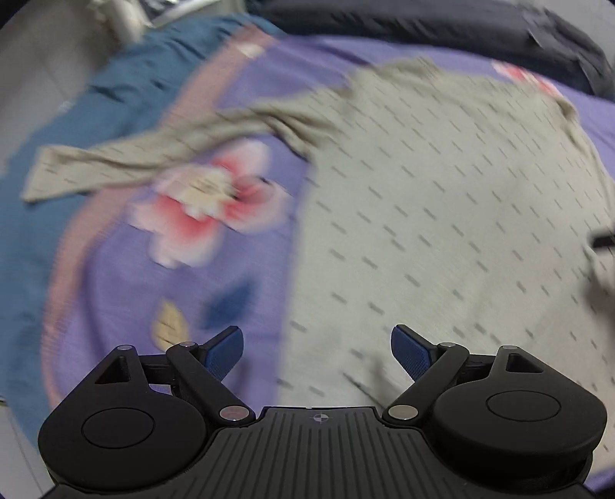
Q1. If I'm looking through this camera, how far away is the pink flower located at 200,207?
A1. The picture puts the pink flower located at 200,207 at a depth of 25.7cm.

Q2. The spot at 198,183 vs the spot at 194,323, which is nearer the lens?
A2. In the comparison between the spot at 198,183 and the spot at 194,323, the closer to the camera is the spot at 194,323.

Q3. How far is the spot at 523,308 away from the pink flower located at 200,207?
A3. The pink flower located at 200,207 lies at a distance from the spot at 523,308 of about 29.7cm.

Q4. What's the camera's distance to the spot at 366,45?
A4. From the lens, the spot at 366,45 is about 40.7cm away.

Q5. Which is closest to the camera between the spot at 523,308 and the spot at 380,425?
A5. Between the spot at 523,308 and the spot at 380,425, the one more in the foreground is the spot at 380,425.

